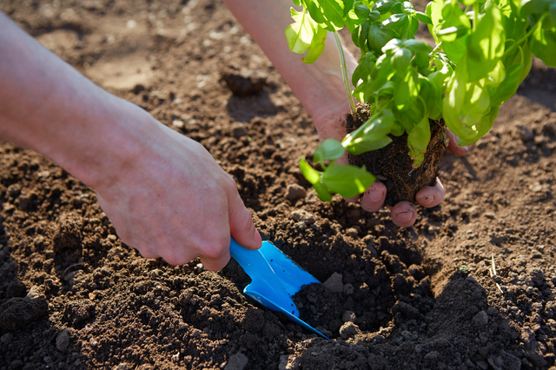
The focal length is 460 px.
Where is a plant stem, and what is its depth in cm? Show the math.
Position in the image: (346, 75)
Edges: (335, 31), (354, 120)
Apparent size = sqrt((354 - 335)^2 + (120 - 31)^2) = 91 px
Physical size ≈ 7.9 cm
Distance = focal length * physical size / apparent size = 460 * 7.9 / 91 = 39.9 cm
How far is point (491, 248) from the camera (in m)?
0.446
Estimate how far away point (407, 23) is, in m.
0.359
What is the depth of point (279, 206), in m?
0.491
